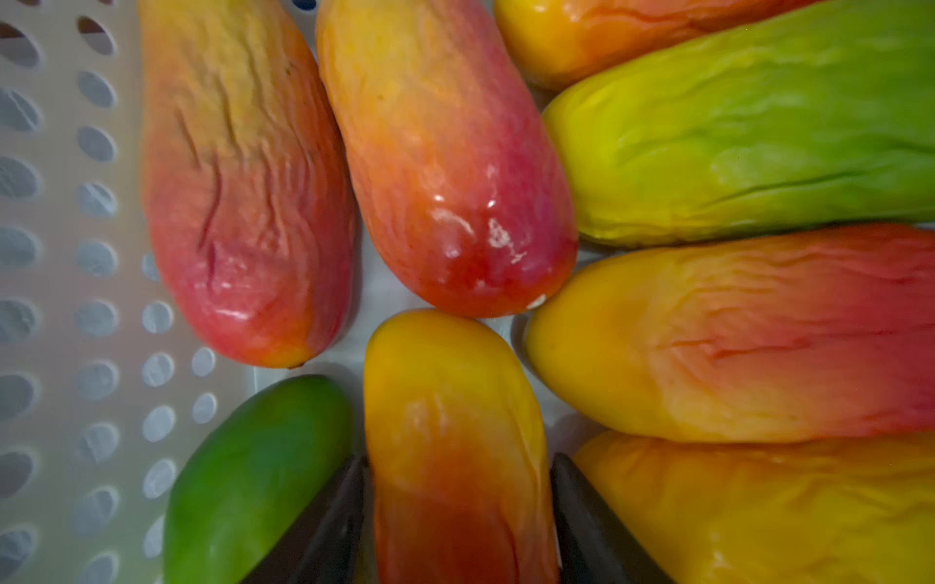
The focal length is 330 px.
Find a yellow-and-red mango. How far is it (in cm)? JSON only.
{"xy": [450, 405], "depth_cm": 7.9}
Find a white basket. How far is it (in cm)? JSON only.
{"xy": [95, 324], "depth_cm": 8.4}
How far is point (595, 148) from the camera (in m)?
0.086
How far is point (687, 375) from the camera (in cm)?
7.5
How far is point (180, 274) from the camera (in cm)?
8.3
